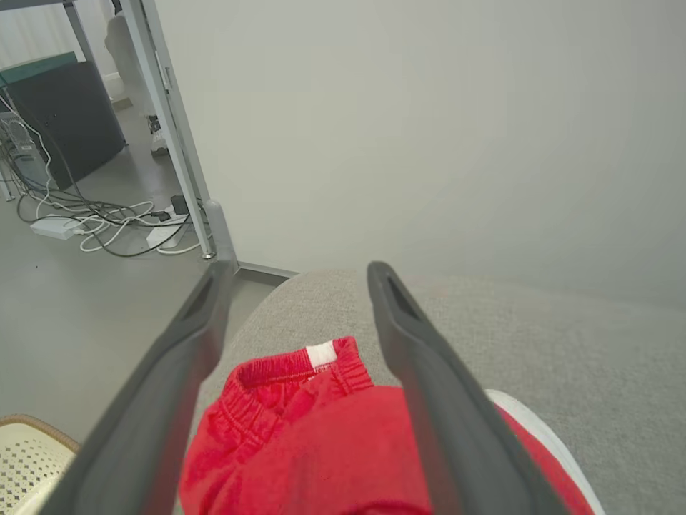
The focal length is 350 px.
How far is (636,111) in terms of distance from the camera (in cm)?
42.3

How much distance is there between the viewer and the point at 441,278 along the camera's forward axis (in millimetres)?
350

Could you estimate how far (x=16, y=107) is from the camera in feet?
3.796

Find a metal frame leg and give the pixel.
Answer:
(175, 129)

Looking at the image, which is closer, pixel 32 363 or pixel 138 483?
pixel 138 483

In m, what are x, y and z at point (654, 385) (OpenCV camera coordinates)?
(0.196, 0.081, 0.232)

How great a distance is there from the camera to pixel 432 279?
0.351 m

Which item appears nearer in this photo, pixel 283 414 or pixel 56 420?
pixel 283 414

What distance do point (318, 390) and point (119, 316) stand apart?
0.830m

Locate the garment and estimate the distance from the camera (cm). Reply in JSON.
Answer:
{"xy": [296, 443], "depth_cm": 16.0}

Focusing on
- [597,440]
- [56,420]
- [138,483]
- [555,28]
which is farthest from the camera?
[56,420]

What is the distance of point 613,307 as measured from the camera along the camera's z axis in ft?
0.982

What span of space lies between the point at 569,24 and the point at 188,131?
2.023ft

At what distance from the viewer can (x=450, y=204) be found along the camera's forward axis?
0.570 m

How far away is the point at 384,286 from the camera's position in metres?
0.094

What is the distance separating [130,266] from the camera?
0.974 m

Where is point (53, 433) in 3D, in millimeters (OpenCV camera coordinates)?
(-388, 239, 429)

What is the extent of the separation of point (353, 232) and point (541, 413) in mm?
481

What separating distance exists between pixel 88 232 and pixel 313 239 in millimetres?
915
